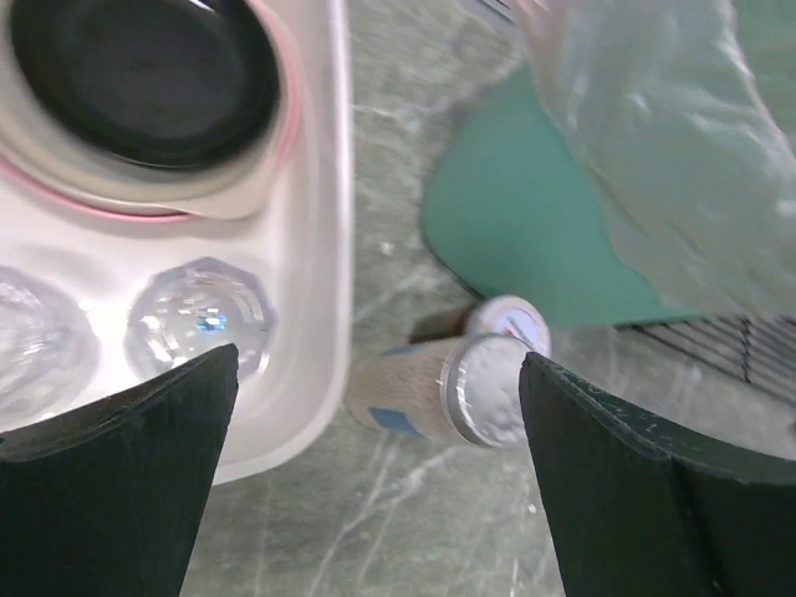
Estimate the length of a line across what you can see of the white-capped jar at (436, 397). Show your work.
True size ~ 5.4 cm
Edges: (435, 439), (438, 341)
Size in the image = sqrt((438 - 435)**2 + (439 - 341)**2) = 98 px
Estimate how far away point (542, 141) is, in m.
0.27
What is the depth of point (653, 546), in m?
0.07
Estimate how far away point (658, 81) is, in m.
0.20
